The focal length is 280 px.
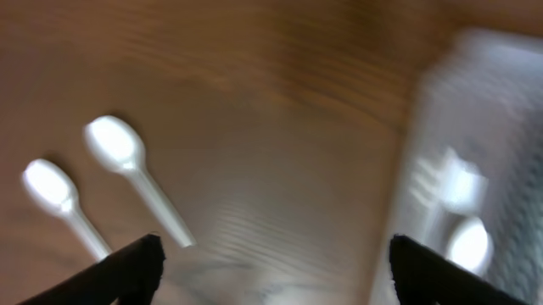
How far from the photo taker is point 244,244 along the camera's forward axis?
30.4 cm

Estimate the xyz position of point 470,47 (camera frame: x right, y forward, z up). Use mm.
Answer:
(202, 280, 109)

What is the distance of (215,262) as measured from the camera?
307 millimetres

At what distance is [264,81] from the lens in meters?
0.294

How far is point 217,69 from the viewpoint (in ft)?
0.970

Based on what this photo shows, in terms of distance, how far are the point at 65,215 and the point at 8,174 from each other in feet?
0.267

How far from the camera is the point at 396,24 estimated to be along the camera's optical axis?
0.283 metres

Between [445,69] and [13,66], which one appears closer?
[445,69]

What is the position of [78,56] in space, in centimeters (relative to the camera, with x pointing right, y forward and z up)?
(-21.8, 30.3, 10.7)

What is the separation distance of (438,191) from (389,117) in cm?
9.5

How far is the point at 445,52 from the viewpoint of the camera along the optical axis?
282 millimetres

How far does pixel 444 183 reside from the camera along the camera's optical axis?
0.947 feet

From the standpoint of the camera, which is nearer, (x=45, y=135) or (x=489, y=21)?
(x=489, y=21)

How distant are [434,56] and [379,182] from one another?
5.61 inches

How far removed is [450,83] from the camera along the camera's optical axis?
28.3 cm

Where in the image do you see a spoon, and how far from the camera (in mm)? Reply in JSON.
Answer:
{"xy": [114, 141], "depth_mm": 297}

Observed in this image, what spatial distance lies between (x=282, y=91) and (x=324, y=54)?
5.8cm

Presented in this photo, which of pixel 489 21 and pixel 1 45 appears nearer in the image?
pixel 489 21
